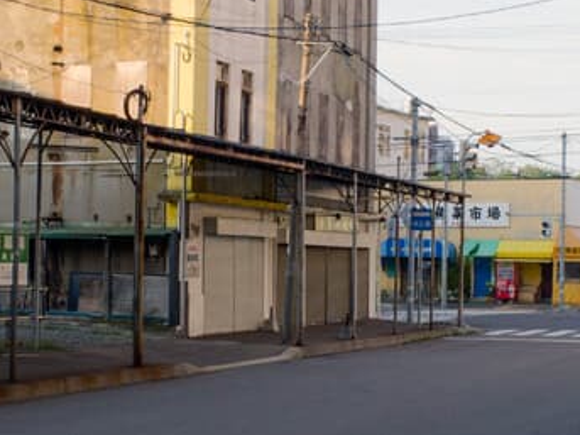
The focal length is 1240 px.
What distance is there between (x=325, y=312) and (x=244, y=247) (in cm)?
574

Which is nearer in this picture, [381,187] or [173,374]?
[173,374]

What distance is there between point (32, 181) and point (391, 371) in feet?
42.7

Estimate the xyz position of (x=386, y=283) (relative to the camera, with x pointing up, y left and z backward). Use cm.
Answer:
(-352, -515, -6584)

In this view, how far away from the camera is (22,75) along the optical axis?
3297 centimetres

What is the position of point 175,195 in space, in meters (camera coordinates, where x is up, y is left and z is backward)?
(0.54, 2.80, -30.34)

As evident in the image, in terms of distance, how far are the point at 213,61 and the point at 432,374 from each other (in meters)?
12.7

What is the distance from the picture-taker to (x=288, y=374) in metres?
22.7

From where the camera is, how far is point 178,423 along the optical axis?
15.2m

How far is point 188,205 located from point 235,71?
4867 mm

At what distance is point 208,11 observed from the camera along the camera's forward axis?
3151 centimetres

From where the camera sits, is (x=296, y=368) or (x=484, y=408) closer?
(x=484, y=408)

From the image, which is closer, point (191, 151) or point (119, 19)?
point (191, 151)

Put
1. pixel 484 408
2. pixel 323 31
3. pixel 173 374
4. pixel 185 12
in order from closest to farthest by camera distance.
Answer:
pixel 484 408
pixel 173 374
pixel 185 12
pixel 323 31

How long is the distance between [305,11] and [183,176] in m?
9.52

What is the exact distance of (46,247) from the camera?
32663mm

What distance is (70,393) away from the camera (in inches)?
754

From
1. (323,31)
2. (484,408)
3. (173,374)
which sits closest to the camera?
(484,408)

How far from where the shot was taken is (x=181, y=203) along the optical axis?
3016 cm

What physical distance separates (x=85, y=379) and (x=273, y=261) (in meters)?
15.7

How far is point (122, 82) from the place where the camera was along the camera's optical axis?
32.0 meters

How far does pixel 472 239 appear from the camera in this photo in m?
64.8

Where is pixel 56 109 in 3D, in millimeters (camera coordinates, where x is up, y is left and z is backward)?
(1703, 3663, -19634)
